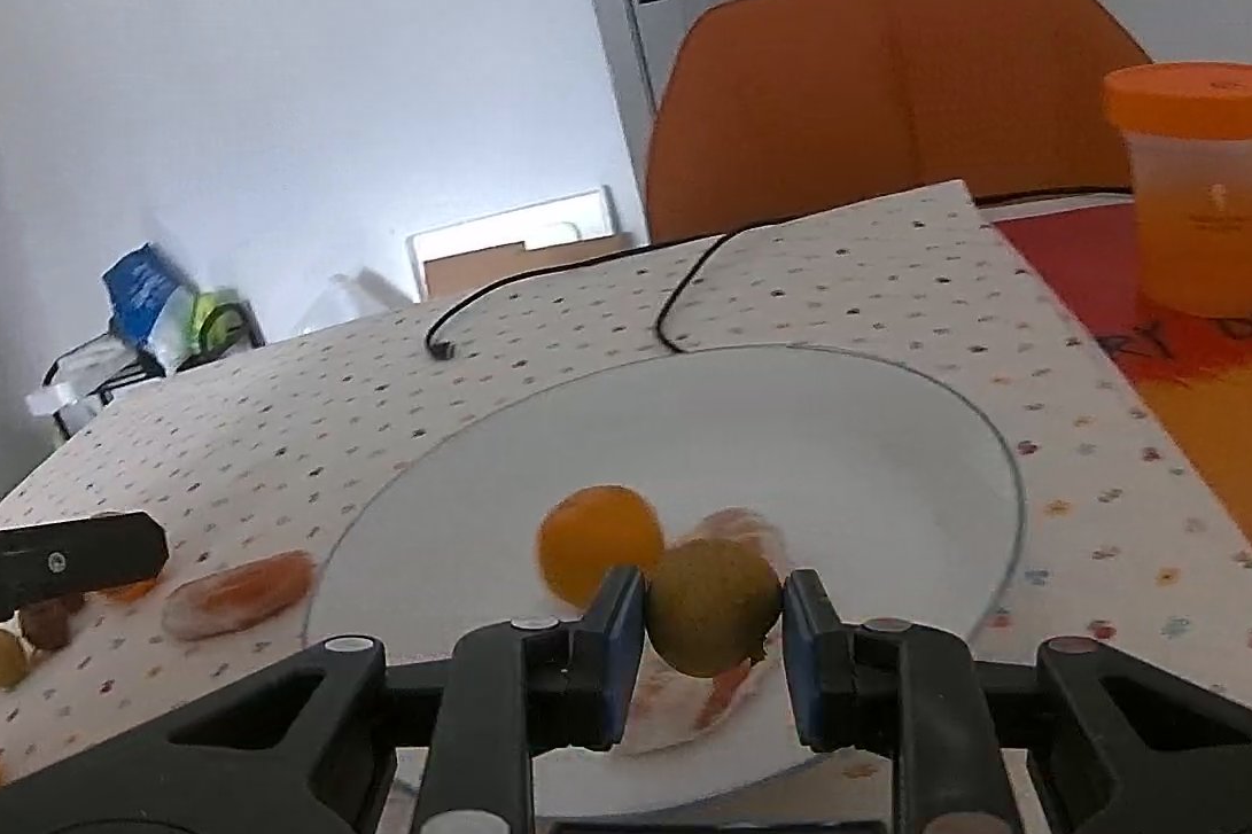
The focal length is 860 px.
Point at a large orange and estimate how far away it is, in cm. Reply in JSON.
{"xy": [601, 527], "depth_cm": 24.0}
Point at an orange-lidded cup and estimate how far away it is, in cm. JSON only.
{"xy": [1213, 133], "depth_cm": 30.3}
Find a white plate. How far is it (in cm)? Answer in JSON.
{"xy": [888, 485], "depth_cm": 26.1}
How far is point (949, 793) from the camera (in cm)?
6.3
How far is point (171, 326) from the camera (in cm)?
166.6
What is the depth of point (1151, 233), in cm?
36.2
